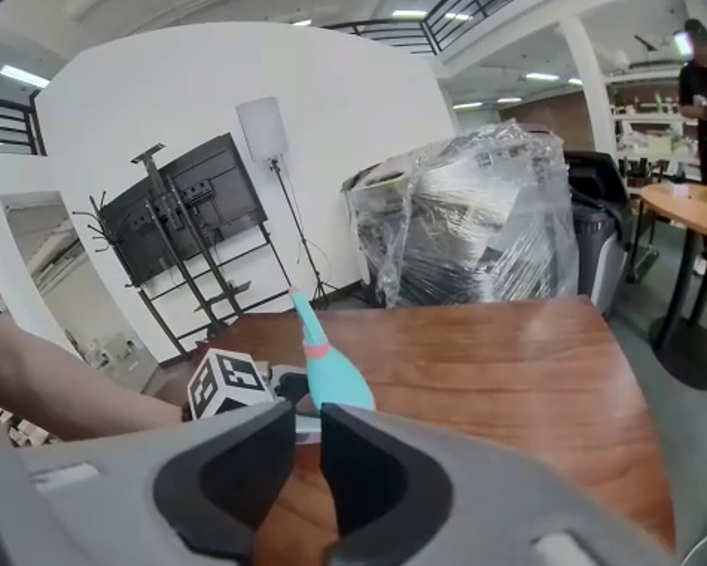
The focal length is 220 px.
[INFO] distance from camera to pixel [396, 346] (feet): 1.4
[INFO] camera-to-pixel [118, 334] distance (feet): 7.8
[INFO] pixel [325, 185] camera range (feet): 5.4
